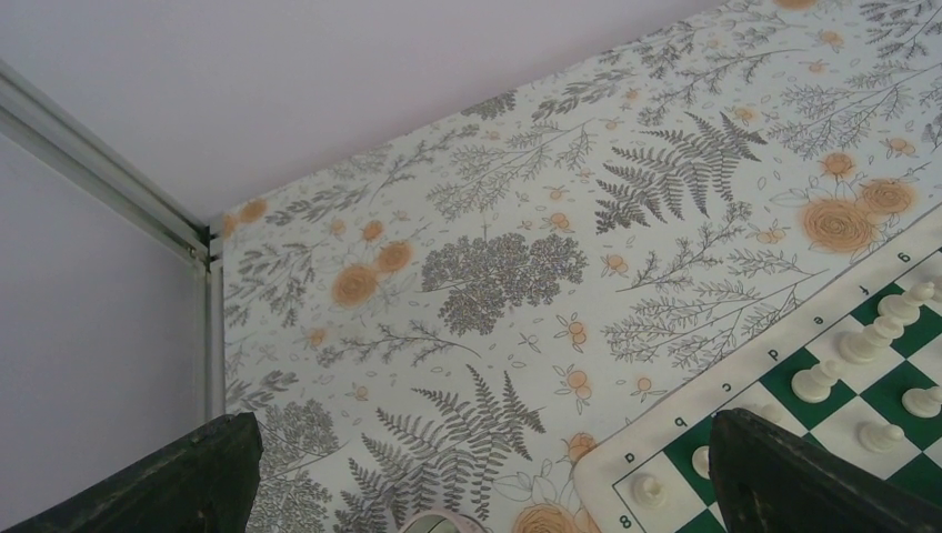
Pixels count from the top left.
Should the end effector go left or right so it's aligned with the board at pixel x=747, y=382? right
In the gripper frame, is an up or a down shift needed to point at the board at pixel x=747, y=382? down
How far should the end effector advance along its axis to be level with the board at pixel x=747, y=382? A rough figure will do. approx. 17cm
